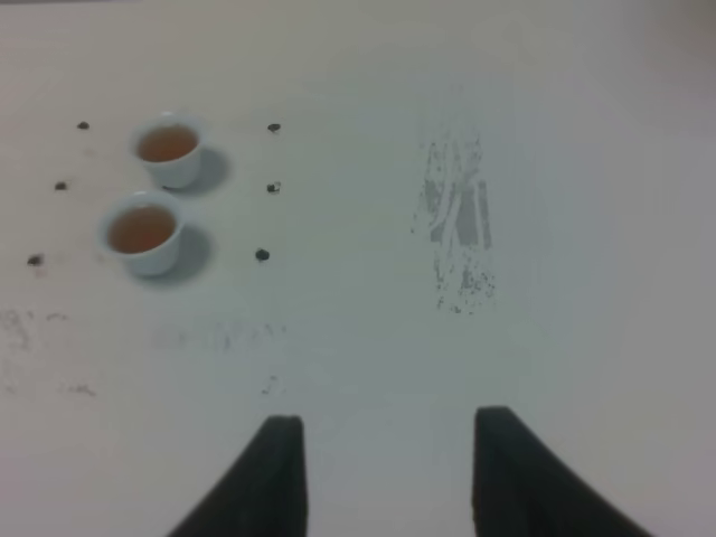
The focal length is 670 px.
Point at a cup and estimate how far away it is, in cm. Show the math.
Position in the image: (152, 262)
Opposite edges: (141, 191), (141, 275)
Size in pixels = 275 − 191 = 84 px
Physical size ≈ 5.8 cm
Depth = focal length × physical size / size in pixels = 670 × 5.8 / 84 = 46.3 cm
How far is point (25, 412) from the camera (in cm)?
41.3
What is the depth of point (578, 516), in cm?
8.1
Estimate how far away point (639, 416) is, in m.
0.39
